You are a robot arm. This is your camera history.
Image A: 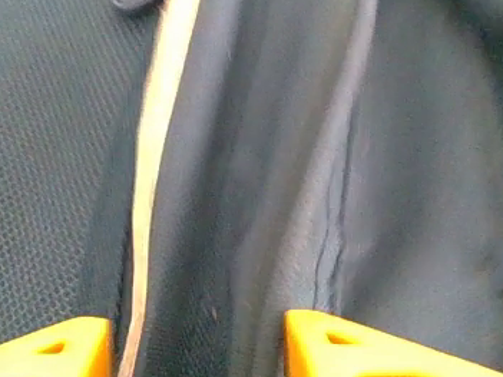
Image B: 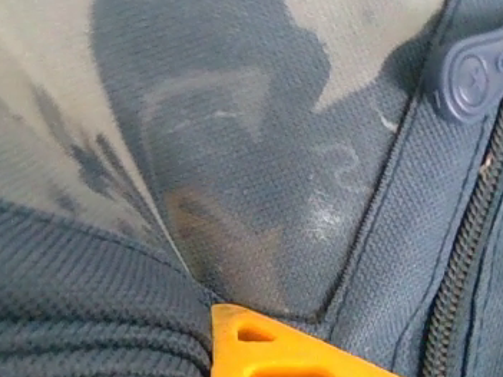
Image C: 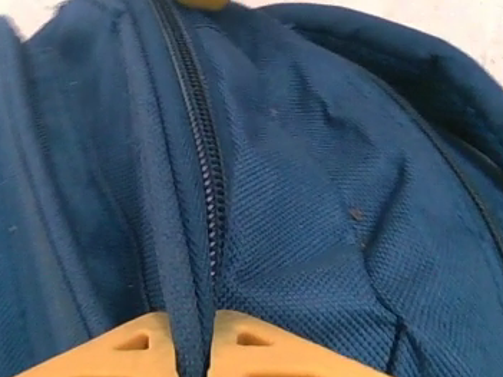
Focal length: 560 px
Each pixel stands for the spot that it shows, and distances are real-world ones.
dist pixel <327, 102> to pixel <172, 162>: 0.048 metres.
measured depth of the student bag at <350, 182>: 0.123 metres.
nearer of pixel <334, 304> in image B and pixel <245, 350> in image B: Pixel <245, 350> in image B.
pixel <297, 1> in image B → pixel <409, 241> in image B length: 0.059 metres.
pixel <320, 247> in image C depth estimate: 0.108 metres.
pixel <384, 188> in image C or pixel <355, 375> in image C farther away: Pixel <384, 188> in image C.
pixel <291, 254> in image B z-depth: 0.120 metres.
